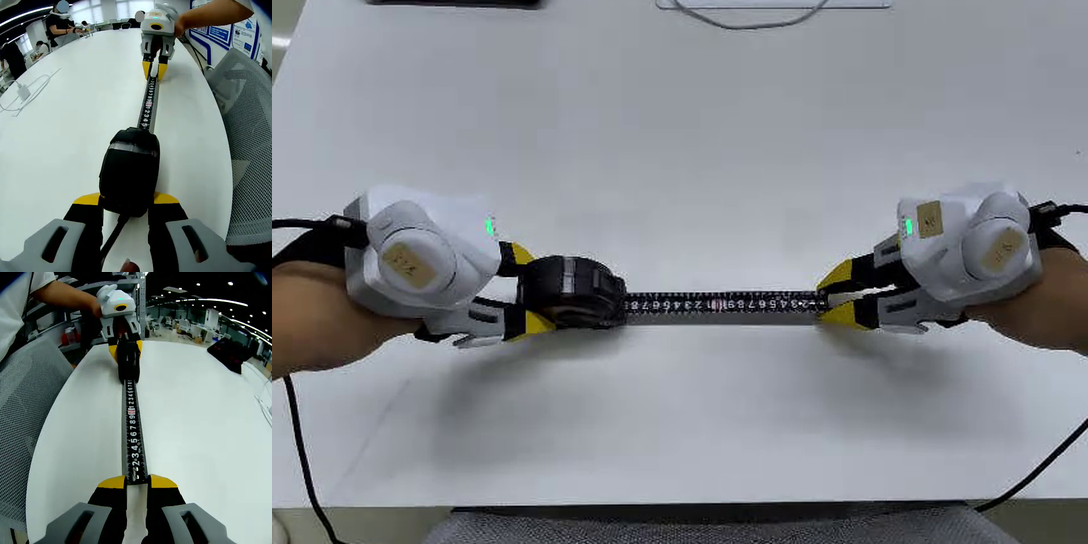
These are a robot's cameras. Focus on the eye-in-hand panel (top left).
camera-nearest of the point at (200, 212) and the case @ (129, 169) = The case @ (129, 169).
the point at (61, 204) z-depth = 13.1 cm.
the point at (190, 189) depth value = 14.7 cm.
